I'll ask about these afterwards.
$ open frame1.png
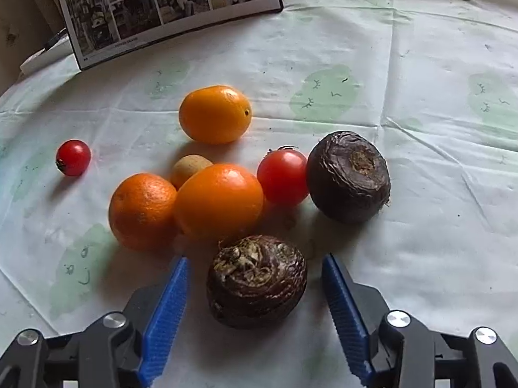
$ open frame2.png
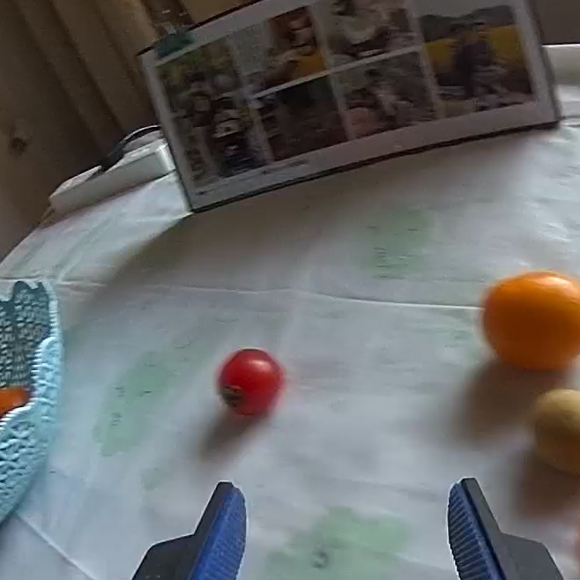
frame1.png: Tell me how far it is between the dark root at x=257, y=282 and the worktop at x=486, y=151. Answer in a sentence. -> The straight-line distance between the dark root at x=257, y=282 and the worktop at x=486, y=151 is 14.2 cm.
